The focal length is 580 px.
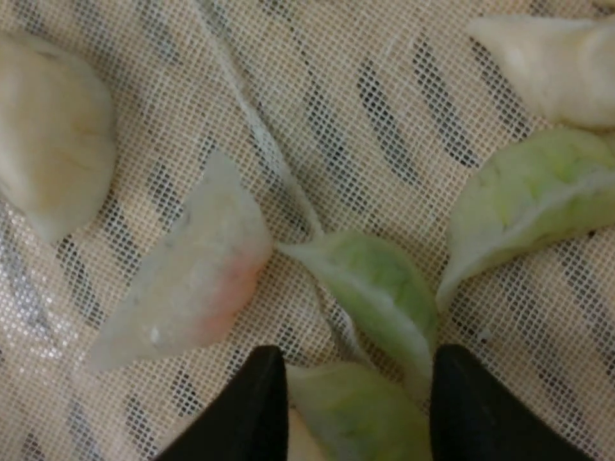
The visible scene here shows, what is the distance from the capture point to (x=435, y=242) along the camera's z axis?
0.127m

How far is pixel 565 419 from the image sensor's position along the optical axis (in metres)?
0.126

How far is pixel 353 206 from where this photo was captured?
0.426 feet

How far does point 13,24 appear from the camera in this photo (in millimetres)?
139

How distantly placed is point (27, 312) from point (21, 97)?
5.2 centimetres

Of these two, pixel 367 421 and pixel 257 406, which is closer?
pixel 257 406

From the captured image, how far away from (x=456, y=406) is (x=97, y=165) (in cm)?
9.2

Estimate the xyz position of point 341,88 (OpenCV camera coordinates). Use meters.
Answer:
(0.008, -0.031, 0.128)

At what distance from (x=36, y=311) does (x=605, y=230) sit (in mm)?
131

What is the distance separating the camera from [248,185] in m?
0.132

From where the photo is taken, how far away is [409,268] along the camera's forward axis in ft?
0.382

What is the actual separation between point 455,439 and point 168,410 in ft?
0.228

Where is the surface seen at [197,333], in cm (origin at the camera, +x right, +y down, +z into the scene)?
(-2.2, 2.1, 11.9)

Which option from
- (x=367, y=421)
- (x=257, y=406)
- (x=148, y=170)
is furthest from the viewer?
(x=148, y=170)

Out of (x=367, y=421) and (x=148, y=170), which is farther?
(x=148, y=170)

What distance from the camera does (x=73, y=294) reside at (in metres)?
0.140

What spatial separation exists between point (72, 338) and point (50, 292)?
0.012m

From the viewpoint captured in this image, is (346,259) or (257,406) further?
(346,259)

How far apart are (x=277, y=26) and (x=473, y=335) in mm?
81

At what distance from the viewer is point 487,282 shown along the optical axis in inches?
5.02

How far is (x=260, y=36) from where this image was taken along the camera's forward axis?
0.426ft

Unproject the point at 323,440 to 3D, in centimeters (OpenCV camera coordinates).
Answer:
(0.3, 4.1, 11.3)

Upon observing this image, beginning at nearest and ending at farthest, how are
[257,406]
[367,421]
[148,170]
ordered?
[257,406] → [367,421] → [148,170]
